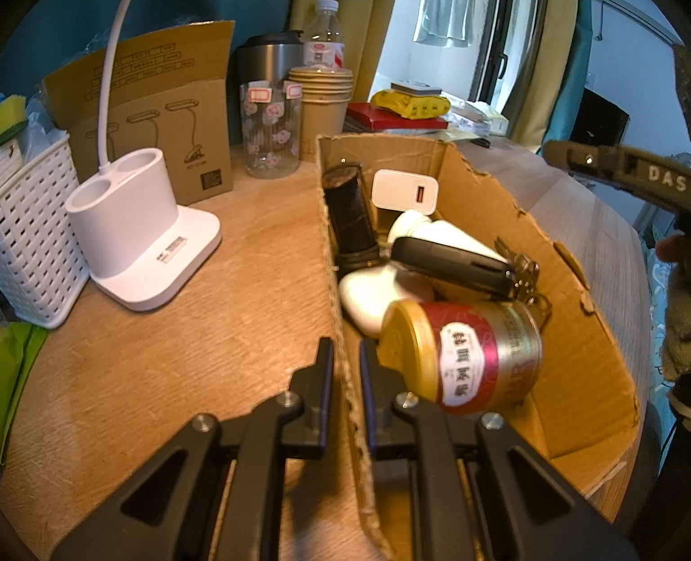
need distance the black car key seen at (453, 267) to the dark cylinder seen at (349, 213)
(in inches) approximately 2.3 in
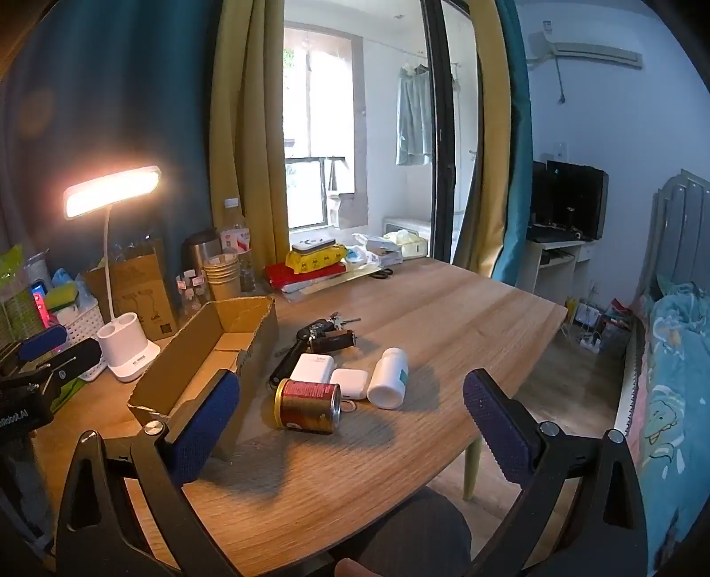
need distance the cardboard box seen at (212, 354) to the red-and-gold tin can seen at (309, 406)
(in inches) approximately 9.3 in
